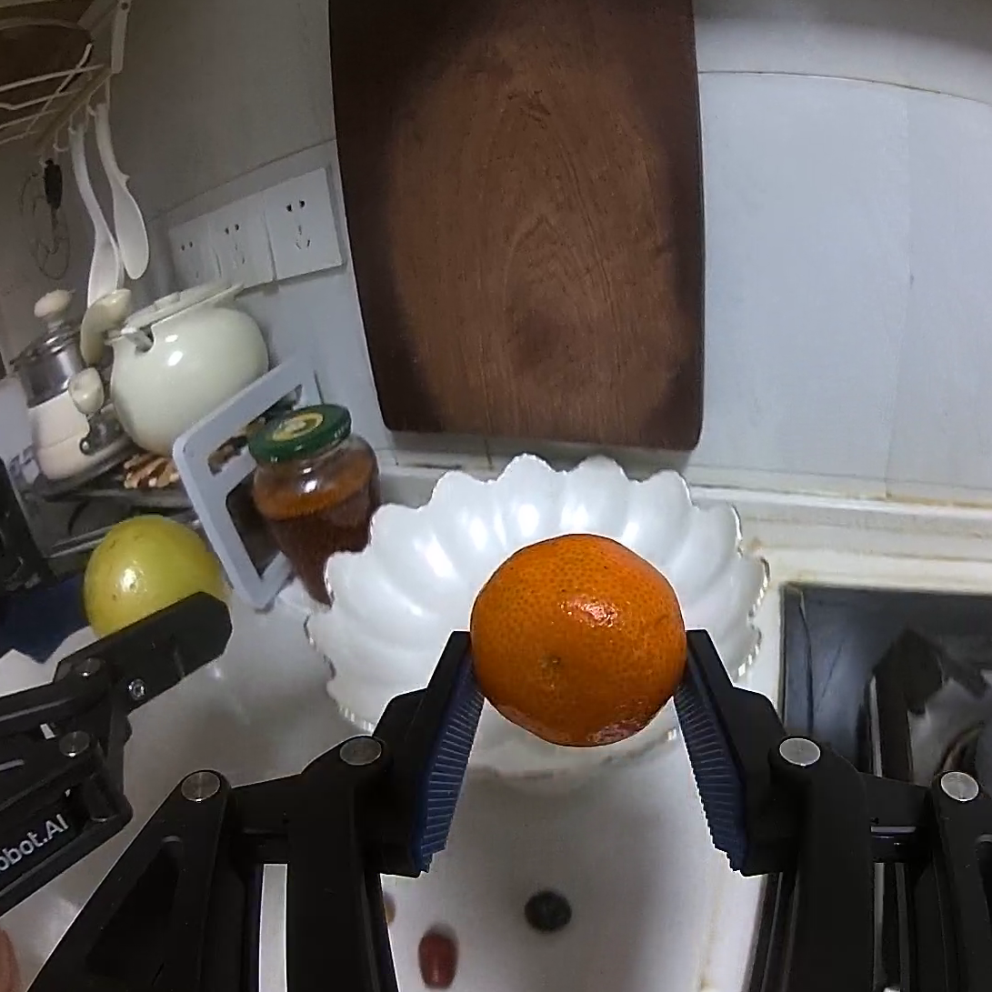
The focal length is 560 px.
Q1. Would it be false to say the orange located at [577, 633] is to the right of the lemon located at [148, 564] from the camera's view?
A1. No

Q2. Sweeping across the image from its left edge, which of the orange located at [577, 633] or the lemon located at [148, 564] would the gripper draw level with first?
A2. The lemon

